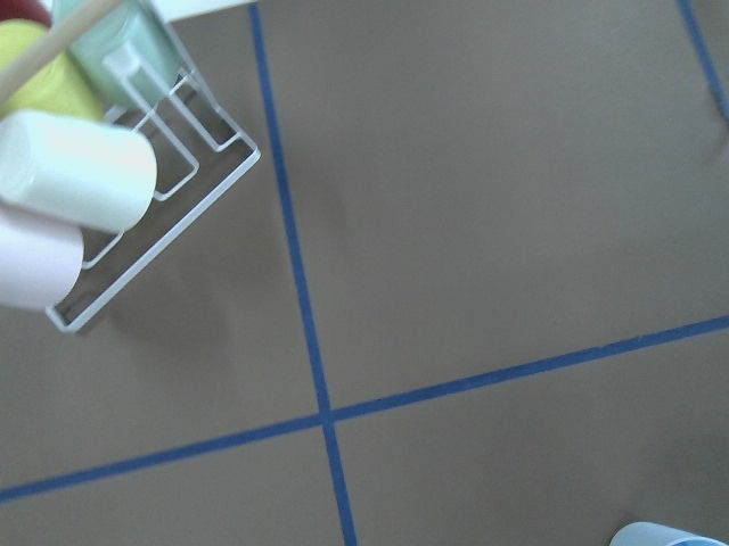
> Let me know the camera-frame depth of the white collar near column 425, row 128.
This image doesn't seem to have a white collar in it.
